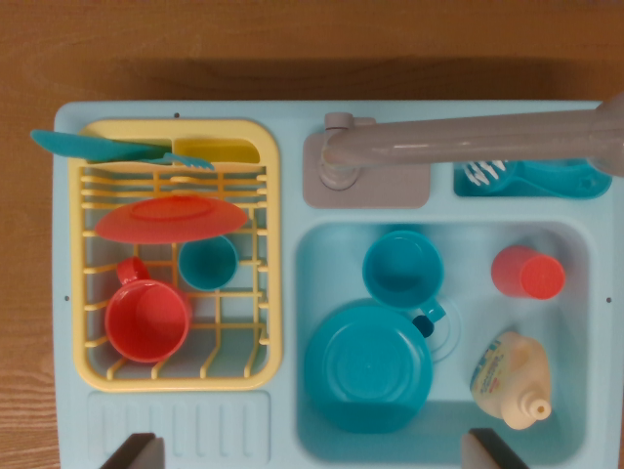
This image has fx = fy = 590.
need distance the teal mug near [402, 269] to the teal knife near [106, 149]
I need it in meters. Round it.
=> Roughly 0.23m
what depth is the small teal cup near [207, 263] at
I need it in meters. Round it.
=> Roughly 0.43m
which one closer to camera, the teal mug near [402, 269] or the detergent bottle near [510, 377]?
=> The detergent bottle
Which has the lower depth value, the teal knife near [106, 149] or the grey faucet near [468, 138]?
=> The grey faucet
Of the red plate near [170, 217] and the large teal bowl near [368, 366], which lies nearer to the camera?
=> The red plate
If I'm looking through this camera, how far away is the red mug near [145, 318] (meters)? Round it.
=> Roughly 0.45m
